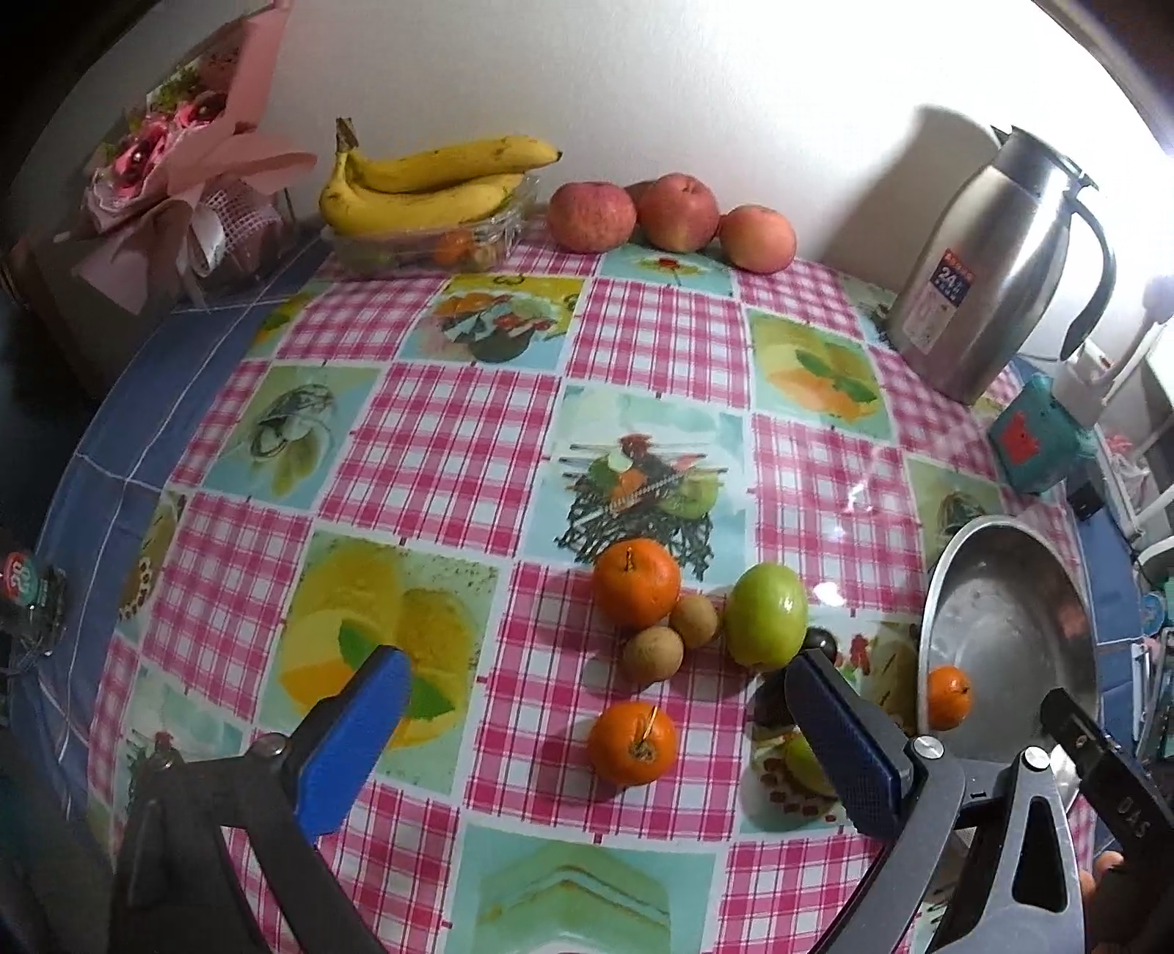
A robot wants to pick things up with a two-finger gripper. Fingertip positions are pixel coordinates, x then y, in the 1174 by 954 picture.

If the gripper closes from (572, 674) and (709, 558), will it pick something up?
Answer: Yes

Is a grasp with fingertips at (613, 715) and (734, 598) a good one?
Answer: No

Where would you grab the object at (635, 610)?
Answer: [[588, 656], [693, 570]]

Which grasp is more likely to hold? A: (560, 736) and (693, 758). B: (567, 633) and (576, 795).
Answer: A

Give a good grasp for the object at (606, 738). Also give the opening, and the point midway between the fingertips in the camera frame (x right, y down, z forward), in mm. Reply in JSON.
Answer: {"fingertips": [[619, 800], [640, 685]], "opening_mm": 53, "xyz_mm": [15, 97, 176]}

